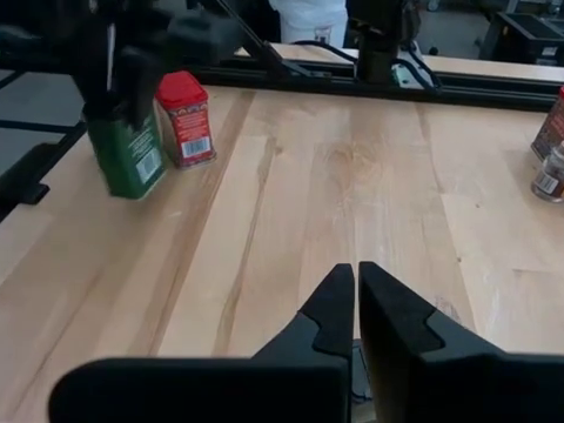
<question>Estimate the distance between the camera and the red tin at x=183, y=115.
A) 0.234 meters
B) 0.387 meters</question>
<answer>B</answer>
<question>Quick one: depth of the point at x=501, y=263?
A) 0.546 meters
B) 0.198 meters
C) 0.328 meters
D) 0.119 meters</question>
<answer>C</answer>
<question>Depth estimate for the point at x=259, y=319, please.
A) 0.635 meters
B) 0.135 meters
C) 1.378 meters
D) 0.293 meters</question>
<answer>D</answer>
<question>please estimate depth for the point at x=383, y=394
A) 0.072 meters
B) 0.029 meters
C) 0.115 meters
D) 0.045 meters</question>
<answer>A</answer>
